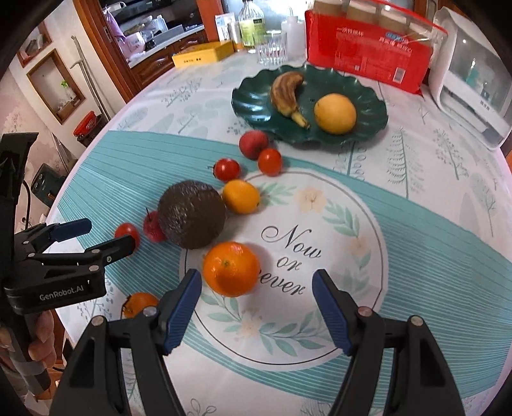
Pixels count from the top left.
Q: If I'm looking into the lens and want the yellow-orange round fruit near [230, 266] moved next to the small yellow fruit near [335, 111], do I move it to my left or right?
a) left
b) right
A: a) left
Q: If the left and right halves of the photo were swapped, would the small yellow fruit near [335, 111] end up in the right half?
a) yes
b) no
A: b) no
